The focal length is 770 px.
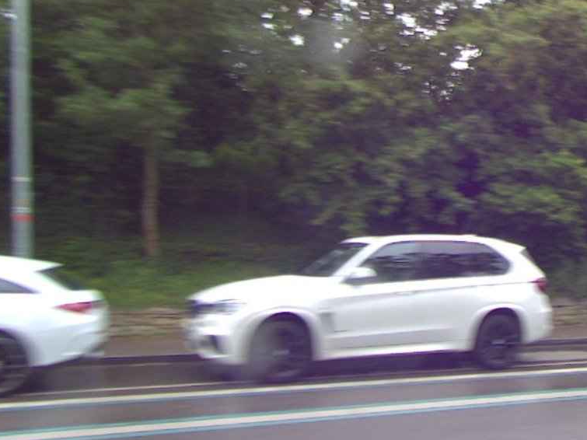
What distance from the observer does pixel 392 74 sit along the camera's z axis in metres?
14.5

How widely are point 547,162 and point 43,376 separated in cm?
1005

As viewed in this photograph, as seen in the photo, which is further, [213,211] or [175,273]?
[213,211]

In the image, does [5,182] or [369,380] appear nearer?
[369,380]

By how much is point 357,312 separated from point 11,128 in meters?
8.26

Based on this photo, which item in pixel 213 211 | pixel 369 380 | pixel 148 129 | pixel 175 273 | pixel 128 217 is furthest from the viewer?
pixel 213 211

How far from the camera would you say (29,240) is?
14918mm

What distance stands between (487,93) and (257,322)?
10460mm

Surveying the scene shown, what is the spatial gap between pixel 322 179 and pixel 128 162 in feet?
12.2

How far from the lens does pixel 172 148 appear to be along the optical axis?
45.0ft

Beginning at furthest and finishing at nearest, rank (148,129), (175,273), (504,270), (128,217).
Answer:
(128,217), (175,273), (148,129), (504,270)

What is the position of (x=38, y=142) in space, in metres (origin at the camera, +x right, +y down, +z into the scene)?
(-4.53, -1.35, 15.61)

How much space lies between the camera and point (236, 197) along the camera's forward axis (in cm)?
1849

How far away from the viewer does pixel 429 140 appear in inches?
547

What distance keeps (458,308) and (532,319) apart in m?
1.24

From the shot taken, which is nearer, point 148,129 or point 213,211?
point 148,129

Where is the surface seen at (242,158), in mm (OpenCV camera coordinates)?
(-1110, -1357, 18740)

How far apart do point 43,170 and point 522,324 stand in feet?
30.7

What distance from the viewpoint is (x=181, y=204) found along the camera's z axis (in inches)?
692

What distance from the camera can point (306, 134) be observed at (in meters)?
15.0

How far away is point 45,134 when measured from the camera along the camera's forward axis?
15771 millimetres

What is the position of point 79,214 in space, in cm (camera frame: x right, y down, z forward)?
(-378, -8, 1533)

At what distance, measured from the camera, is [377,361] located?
10198 millimetres
